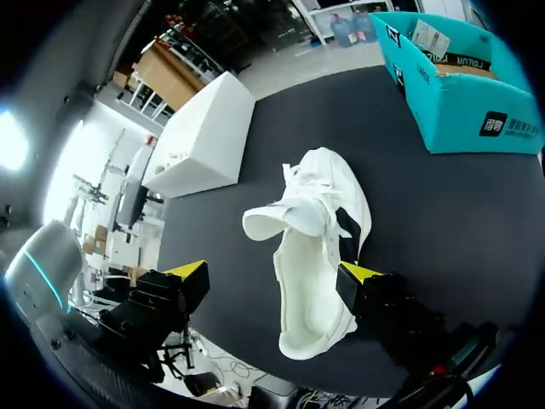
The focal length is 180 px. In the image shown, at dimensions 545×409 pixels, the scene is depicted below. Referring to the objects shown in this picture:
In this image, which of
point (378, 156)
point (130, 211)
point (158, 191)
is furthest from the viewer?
point (130, 211)

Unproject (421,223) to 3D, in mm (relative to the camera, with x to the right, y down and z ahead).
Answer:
(210, 32, 190)

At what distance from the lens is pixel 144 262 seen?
257.8cm

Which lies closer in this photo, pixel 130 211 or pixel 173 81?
pixel 130 211

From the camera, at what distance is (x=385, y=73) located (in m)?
0.29

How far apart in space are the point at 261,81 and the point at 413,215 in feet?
8.79

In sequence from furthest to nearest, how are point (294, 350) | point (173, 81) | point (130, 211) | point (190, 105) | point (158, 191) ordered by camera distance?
point (173, 81)
point (130, 211)
point (158, 191)
point (190, 105)
point (294, 350)

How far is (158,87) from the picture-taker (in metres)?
2.34

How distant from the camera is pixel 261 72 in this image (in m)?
2.33

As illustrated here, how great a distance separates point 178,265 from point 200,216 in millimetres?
181

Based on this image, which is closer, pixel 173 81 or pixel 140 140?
pixel 173 81

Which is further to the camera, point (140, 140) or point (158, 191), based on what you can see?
point (140, 140)

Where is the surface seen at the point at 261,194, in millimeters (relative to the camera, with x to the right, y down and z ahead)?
(-25, -13, 372)

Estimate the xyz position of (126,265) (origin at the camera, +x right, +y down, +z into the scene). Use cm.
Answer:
(-286.1, 125.0, 246.0)

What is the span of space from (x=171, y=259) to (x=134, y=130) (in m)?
4.59

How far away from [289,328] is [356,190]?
0.636 ft

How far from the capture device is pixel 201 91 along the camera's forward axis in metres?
0.47

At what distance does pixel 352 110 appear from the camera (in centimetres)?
31.3

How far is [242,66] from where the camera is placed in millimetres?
2861

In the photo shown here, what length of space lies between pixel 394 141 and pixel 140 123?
5.05 metres

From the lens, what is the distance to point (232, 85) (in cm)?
41.7

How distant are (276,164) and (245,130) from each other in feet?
0.53

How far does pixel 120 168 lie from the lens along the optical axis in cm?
278.5
